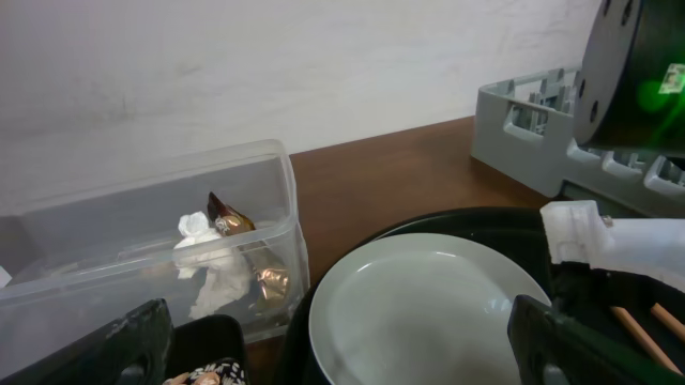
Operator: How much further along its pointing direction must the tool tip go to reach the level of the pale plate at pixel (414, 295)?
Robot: approx. 0.168 m
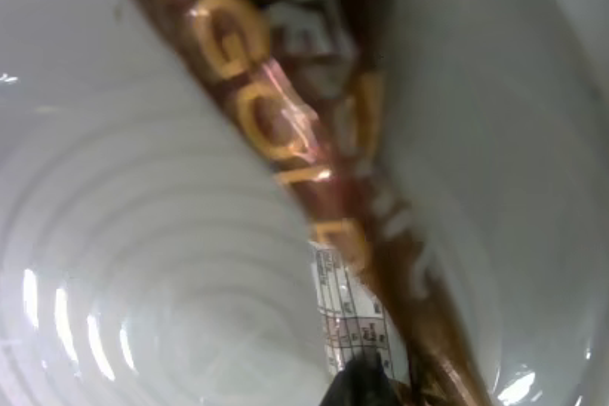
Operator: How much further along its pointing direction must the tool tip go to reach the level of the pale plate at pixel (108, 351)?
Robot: approx. 0.016 m
